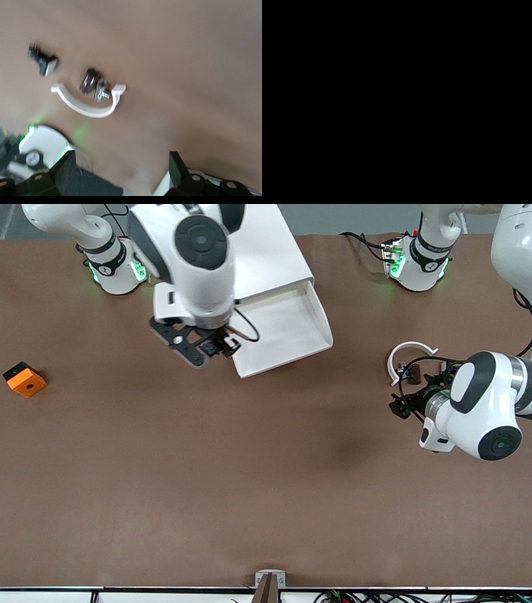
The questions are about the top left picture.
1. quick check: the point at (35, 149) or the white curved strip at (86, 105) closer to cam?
The white curved strip at (86, 105) is closest.
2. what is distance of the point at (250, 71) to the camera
About 25.6 centimeters from the camera.
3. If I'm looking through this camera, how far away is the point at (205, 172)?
The depth is 49.2 centimeters.
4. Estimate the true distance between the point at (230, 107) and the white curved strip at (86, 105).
The distance is about 34.1 centimeters.
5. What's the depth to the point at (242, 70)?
Maybe 25.7 centimeters.
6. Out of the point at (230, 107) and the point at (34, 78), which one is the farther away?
Probably the point at (34, 78).
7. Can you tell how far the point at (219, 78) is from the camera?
Roughly 27.8 centimeters from the viewpoint.
